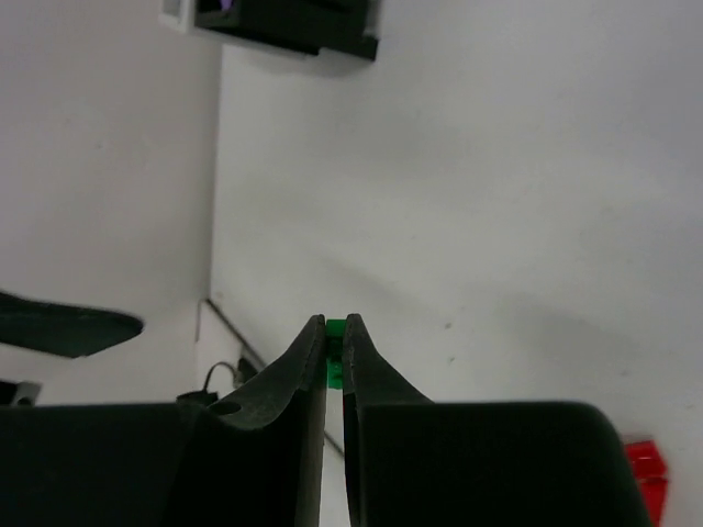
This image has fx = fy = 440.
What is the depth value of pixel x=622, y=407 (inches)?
9.7 inches.

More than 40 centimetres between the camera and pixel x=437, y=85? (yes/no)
No.

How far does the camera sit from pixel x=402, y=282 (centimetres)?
38.3 centimetres.

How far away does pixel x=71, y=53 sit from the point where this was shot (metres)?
0.584 metres.

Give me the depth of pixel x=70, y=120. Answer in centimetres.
61.0 centimetres.

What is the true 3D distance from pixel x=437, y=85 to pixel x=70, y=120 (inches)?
21.5 inches.

